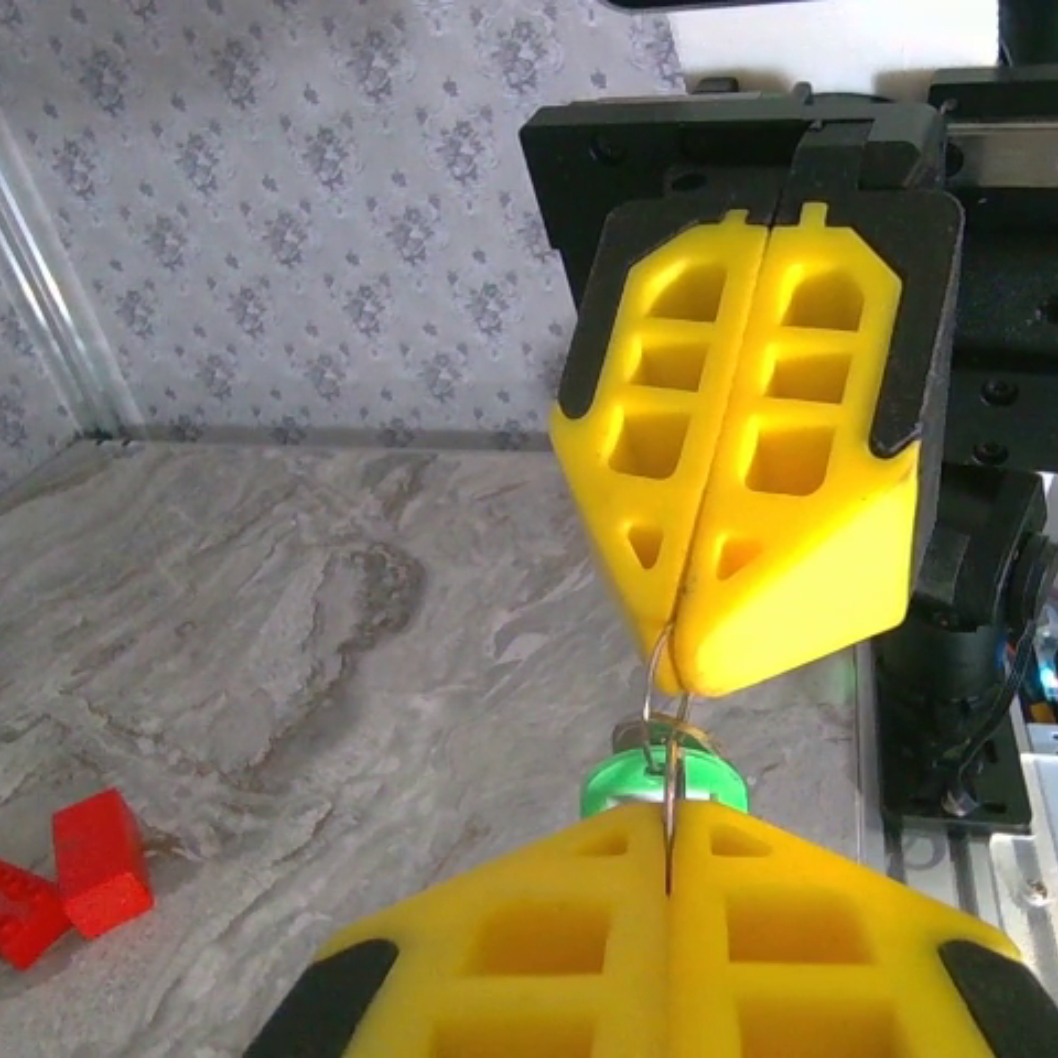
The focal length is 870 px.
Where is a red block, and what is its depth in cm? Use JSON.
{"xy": [104, 891], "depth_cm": 38.8}
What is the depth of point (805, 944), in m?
0.07
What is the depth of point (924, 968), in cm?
6.0
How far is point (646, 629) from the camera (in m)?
0.11
